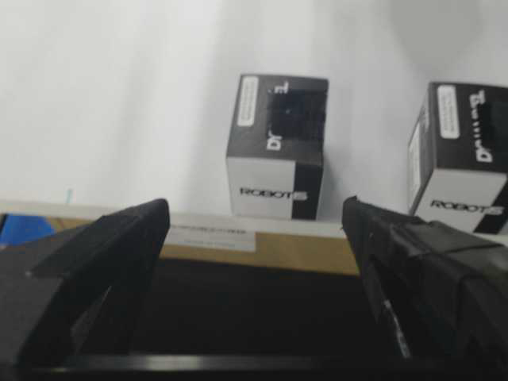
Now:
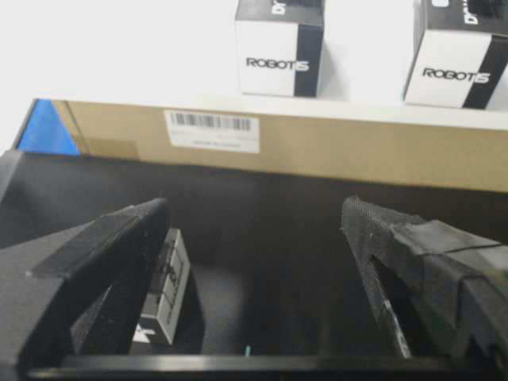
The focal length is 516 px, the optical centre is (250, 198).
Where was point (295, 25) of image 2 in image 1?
[292, 162]
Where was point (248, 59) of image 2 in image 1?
[241, 189]
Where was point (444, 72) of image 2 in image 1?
[454, 204]
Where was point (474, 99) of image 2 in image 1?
[486, 226]
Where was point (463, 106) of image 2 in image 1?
[475, 231]
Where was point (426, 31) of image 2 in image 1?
[435, 170]
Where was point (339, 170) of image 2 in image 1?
[340, 266]
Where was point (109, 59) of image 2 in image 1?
[94, 171]
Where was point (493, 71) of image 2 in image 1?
[506, 206]
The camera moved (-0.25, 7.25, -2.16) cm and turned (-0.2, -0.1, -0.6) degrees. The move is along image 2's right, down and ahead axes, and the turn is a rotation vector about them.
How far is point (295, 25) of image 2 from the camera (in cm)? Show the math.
Match in image 1: (292, 162)
Lens distortion: small
Corrected for the turn = (292, 162) rotated by (0.2, 0.1, 0.6) degrees = (293, 161)
Shift in y = 161 - 25 = 136 px
Pixels from centre = 161 - 198 = -37 px
Depth = (focal length × move down - pixels from centre × move ahead) / shift = (516 × 7.25 - (-37) × (-2.16)) / 136 = (3741 - 79.92) / 136 = 3661.08 / 136 = 26.9 cm
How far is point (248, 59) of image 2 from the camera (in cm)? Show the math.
Match in image 1: (241, 189)
Lens distortion: small
Corrected for the turn = (241, 189) rotated by (0.2, 0.1, 0.6) degrees = (242, 187)
Shift in y = 187 - 59 = 128 px
Pixels from centre = 187 - 198 = -11 px
Depth = (focal length × move down - pixels from centre × move ahead) / shift = (516 × 7.25 - (-11) × (-2.16)) / 128 = (3741 - 23.76) / 128 = 3717.24 / 128 = 29.0 cm
